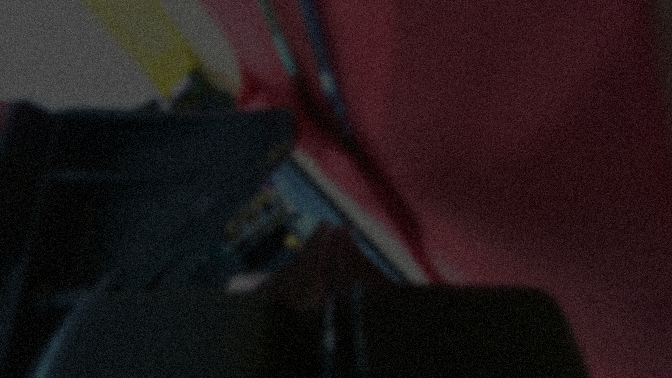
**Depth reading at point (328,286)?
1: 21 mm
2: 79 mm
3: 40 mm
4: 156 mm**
2

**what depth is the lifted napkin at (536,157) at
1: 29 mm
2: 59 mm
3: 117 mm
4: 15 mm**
2

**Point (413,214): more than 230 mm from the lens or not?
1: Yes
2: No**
2

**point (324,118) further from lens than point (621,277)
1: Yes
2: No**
1

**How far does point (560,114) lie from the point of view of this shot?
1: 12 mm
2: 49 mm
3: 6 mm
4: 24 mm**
2

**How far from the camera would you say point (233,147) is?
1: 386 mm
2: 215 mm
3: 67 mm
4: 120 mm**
4

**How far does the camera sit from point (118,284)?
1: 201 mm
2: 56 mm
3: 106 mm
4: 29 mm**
3

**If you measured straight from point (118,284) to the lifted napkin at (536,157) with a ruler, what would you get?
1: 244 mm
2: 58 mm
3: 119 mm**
3

